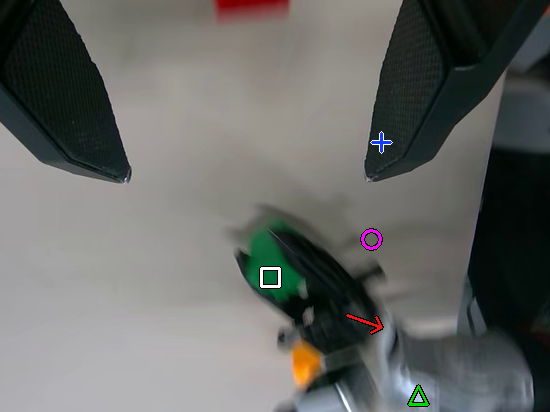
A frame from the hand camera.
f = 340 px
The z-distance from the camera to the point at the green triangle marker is 26 cm.
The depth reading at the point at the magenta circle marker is 29 cm.
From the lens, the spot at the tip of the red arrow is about 26 cm away.
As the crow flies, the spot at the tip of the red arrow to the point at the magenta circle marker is 7 cm.
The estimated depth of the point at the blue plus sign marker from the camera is 9 cm.
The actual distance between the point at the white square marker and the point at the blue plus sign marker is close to 19 cm.
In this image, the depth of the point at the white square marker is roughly 26 cm.
